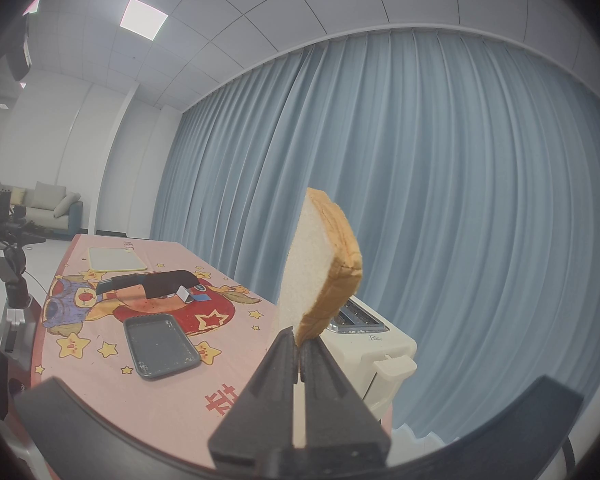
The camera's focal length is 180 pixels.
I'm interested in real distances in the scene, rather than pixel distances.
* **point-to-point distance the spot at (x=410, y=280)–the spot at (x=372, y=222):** 353 mm
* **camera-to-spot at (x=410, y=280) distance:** 783 mm
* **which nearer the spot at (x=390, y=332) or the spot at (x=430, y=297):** the spot at (x=390, y=332)
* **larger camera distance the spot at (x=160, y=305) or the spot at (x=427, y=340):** the spot at (x=427, y=340)
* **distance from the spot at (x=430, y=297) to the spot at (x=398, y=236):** 344 mm
